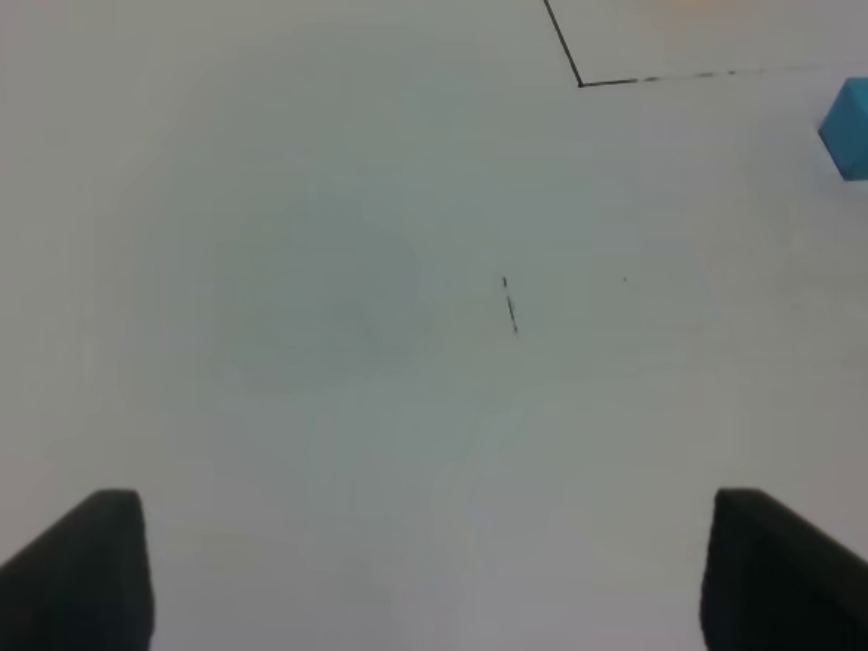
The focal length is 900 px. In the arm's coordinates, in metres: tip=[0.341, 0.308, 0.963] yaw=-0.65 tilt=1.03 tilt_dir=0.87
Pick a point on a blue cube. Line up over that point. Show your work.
Blue cube: pixel (850, 130)
Going straight down, the gripper lands: below the picture
Gap right in the picture ≈ 0.252 m
Gap up in the picture ≈ 0.307 m
Picture right, in the arm's axes = (cos(yaw), sin(yaw)) = (cos(-0.65), sin(-0.65)) = (0.796, -0.605)
Picture up, in the arm's axes = (-sin(yaw), cos(yaw)) = (0.605, 0.796)
Move = gap right × picture right + gap up × picture up = 0.252 × (0.796, -0.605) + 0.307 × (0.605, 0.796) = (0.386, 0.092) m
Goal = tip + move = (0.341, 0.308) + (0.386, 0.092) = (0.727, 0.400) m
Length of the move = √(0.386² + 0.092²) = 0.397 m
Lined up to begin with (within 0.02 m)? 0.397 ≥ 0.02, so no
